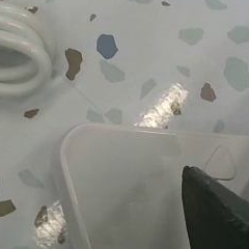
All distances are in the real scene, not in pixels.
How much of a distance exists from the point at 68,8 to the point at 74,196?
0.413 feet

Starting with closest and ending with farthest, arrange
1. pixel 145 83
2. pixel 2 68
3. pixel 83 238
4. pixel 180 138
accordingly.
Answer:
1. pixel 83 238
2. pixel 180 138
3. pixel 2 68
4. pixel 145 83

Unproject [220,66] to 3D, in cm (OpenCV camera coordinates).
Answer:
(5.5, -3.4, 23.4)

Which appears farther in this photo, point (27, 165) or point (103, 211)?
point (27, 165)

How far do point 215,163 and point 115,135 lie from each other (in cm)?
4.4

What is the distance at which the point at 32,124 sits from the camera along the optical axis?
8.43 inches

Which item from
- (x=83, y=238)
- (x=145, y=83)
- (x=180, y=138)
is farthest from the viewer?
(x=145, y=83)

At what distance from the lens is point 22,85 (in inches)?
7.62

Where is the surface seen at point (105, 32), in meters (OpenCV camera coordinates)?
(-0.011, -0.054, 0.234)

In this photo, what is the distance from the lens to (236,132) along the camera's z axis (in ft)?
0.733

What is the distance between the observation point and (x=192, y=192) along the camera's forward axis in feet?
0.443

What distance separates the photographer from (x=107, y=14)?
9.36 inches

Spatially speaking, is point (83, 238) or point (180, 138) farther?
point (180, 138)

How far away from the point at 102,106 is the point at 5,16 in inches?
2.76

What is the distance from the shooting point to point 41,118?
0.706 feet

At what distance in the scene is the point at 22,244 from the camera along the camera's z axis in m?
0.196

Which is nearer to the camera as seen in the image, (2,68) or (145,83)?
(2,68)

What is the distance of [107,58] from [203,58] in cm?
5.6

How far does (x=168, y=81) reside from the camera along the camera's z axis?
0.750ft

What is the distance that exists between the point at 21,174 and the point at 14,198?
1.2cm

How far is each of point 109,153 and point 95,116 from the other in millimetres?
57

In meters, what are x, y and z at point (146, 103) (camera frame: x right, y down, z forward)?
(0.012, -0.012, 0.224)

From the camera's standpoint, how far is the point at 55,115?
0.216 meters
